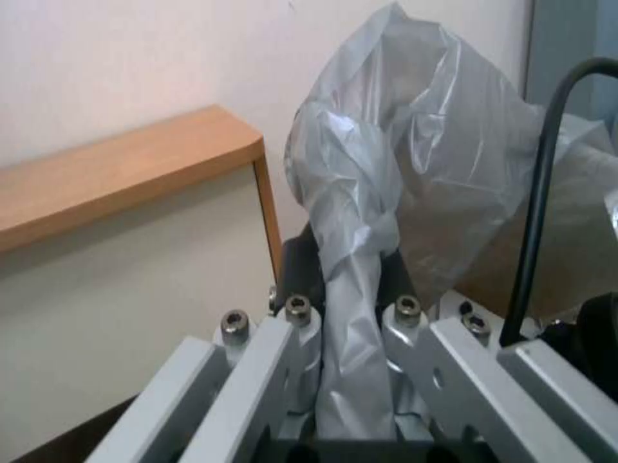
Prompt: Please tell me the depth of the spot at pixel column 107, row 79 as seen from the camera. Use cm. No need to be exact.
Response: 51 cm

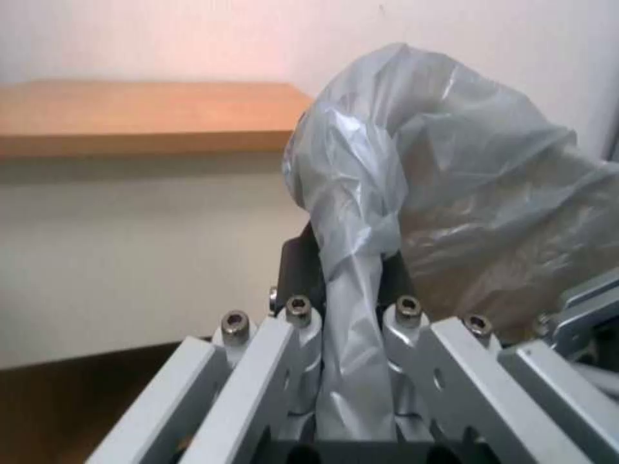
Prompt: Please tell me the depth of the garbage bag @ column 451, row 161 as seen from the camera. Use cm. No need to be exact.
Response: 14 cm

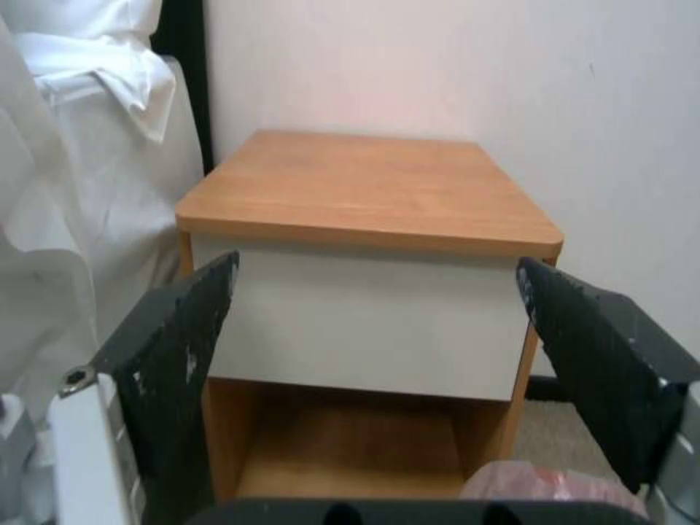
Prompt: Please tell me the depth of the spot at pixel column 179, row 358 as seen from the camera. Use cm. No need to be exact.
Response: 9 cm

